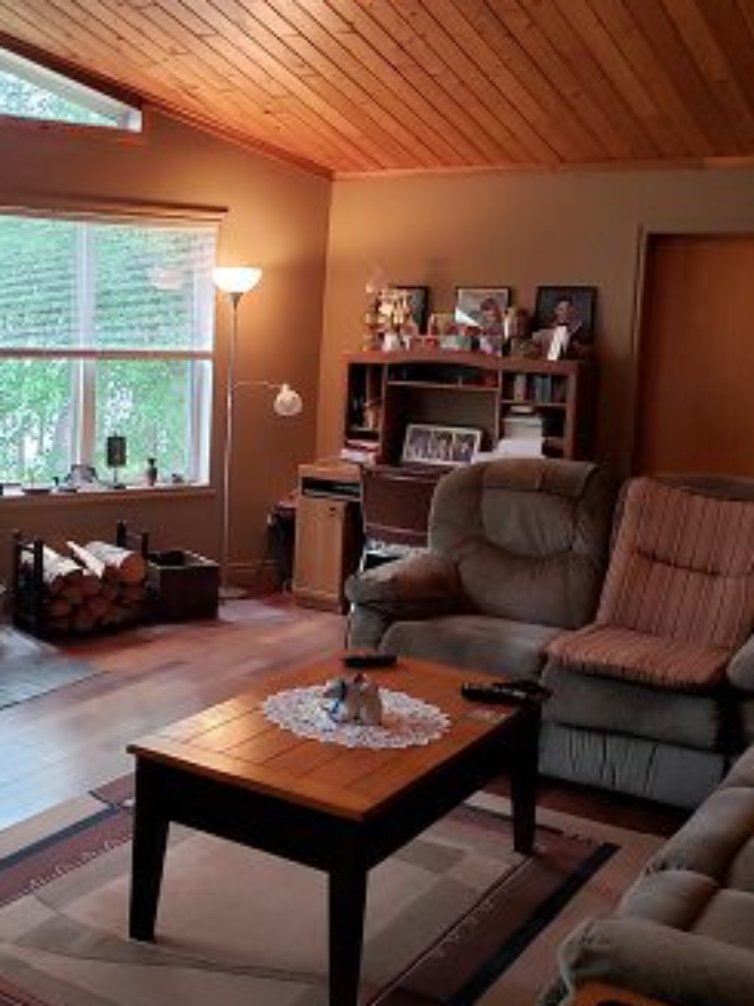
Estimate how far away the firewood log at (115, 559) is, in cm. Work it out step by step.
Endpoints: (84, 550), (146, 566)
Physical size ≈ 31.2 cm
Size in pixels = √((146 - 84)² + (566 - 550)²) = 64 px
Focal length ≈ 1230 px
Depth = focal length · physical size / size in pixels = 1230 · 31.2 / 64 = 599.6 cm
